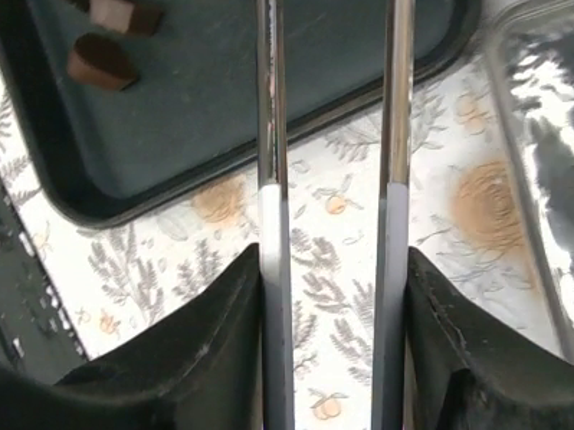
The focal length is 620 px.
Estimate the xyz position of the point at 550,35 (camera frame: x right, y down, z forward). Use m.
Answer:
(0.115, -0.079, 0.260)

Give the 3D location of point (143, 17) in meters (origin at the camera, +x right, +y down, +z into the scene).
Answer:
(-0.072, -0.100, 0.317)

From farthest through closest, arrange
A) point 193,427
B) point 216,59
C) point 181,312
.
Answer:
point 216,59
point 181,312
point 193,427

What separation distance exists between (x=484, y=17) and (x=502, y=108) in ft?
0.139

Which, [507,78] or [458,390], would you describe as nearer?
[458,390]

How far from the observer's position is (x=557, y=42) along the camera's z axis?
25.9 centimetres

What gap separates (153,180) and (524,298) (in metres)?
0.196

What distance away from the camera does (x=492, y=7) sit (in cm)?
26.9

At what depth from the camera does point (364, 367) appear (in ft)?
0.992

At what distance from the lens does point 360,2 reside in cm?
29.1

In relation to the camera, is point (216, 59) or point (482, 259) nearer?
point (482, 259)

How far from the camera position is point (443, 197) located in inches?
11.16

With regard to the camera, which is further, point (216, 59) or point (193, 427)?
point (216, 59)

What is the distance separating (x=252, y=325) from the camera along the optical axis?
11.4 centimetres

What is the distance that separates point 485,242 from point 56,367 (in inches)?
9.78

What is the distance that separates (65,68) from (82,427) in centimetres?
33.9

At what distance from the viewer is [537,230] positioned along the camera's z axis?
267 mm

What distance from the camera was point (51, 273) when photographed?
366mm

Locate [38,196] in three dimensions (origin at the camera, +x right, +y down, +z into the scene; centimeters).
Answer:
(-14.1, -1.1, 36.6)

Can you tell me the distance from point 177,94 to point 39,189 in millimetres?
103

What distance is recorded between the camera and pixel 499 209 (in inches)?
10.81

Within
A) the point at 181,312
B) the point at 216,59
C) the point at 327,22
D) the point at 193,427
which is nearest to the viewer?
the point at 193,427

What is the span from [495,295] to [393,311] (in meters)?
0.178
